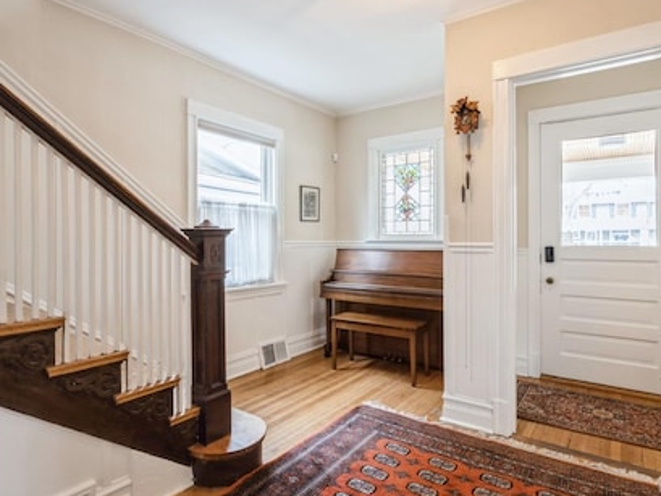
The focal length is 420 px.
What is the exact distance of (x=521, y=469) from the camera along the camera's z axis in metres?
2.20

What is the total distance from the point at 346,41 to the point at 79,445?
2.96 meters

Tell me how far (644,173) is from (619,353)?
1.41 m

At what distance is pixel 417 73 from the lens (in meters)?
3.74

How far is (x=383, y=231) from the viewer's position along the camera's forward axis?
4657 mm

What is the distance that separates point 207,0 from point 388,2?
1.12 m

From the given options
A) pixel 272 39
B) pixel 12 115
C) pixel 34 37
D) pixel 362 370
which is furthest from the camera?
pixel 362 370

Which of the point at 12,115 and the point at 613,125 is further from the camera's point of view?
the point at 613,125

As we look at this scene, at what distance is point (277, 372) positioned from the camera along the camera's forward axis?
12.6 ft

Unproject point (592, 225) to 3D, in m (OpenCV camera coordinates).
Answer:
(2.14, -0.18, 3.39)

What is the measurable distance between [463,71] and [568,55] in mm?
613

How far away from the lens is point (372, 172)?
465 cm

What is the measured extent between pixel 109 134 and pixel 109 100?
230 mm

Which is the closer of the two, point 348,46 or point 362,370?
point 348,46

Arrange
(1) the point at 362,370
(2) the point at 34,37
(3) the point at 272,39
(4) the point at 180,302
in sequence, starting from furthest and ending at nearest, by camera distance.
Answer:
(1) the point at 362,370 → (3) the point at 272,39 → (2) the point at 34,37 → (4) the point at 180,302

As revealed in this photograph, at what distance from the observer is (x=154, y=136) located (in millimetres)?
3132

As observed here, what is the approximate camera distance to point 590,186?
11.1 feet

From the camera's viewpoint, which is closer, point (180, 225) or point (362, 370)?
point (180, 225)

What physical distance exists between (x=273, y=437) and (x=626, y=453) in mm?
2064

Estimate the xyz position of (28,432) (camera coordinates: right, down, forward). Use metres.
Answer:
(-1.13, 0.69, 1.58)

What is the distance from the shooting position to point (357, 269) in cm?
439

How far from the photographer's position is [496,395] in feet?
8.57

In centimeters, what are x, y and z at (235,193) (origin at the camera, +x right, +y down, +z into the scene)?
(-87, -50, 386)
